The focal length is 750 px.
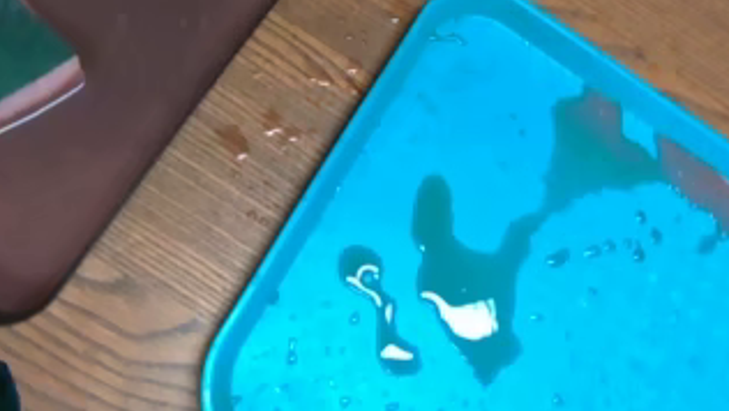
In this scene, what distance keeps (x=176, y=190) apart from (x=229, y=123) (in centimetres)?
4.4

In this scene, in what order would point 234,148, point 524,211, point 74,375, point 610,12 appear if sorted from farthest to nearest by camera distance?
point 610,12
point 524,211
point 234,148
point 74,375

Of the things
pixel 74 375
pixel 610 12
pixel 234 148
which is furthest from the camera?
pixel 610 12

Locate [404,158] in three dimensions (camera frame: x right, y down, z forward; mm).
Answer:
(22, -26, 408)

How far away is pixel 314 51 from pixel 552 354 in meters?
0.208

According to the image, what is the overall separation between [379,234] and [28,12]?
202 millimetres

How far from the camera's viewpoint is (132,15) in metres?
0.384

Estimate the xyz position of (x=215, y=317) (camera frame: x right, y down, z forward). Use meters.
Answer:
(-0.071, 0.053, 0.366)

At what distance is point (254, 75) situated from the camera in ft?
1.308

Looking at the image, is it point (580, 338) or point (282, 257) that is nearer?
point (282, 257)

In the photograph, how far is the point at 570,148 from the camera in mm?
438

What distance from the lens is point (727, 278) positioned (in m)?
0.448

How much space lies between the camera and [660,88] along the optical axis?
47.1 cm

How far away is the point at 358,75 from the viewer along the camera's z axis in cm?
41.5

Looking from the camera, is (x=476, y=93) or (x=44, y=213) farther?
(x=476, y=93)

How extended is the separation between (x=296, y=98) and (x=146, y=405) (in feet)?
0.553

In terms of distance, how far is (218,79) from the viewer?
0.392 meters

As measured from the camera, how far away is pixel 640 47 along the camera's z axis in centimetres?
47.4

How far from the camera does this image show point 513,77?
43.8 cm

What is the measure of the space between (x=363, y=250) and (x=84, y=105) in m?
0.157

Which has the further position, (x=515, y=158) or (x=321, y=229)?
(x=515, y=158)

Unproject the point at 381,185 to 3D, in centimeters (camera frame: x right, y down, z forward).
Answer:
(0.9, -1.1, 40.1)

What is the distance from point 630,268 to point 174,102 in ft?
0.885
